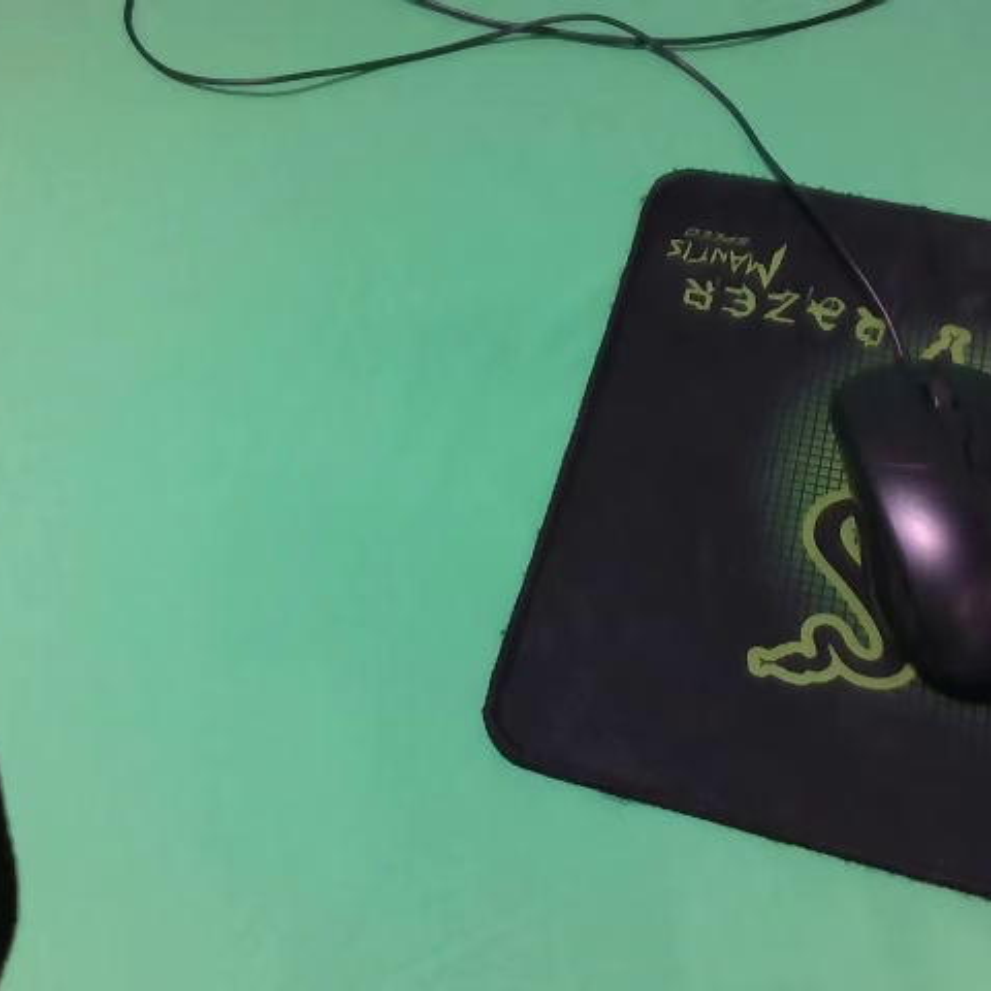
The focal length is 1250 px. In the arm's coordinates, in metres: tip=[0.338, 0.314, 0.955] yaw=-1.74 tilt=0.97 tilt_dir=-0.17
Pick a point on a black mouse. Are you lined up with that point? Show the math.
Black mouse: at (954, 529)
Where the gripper would land if lowered straight down: below the picture
Offset right in the picture ~ 0.134 m
Offset up in the picture ~ 0.145 m
Picture right, in the arm's axes = (cos(yaw), sin(yaw)) = (cos(-1.74), sin(-1.74)) = (-0.168, -0.986)
Picture up, in the arm's axes = (-sin(yaw), cos(yaw)) = (0.986, -0.168)
Move = offset right * picture right + offset up * picture up = 0.134 * (-0.168, -0.986) + 0.145 * (0.986, -0.168) = (0.120, -0.156) m
Target = tip + move = (0.338, 0.314) + (0.120, -0.156) = (0.458, 0.158) m
Length of the move = sqrt(0.120**2 + (-0.156)**2) = 0.197 m
Lined up (within 0.02 m)? 0.197 >= 0.02, so no
